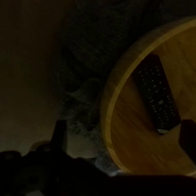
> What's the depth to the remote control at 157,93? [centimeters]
36.1 cm
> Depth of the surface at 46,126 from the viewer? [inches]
19.0 in
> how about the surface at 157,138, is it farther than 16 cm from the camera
yes
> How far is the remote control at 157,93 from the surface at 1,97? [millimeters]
300 mm
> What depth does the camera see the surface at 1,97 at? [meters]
0.415 m
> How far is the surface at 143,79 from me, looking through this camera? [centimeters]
34.6 cm
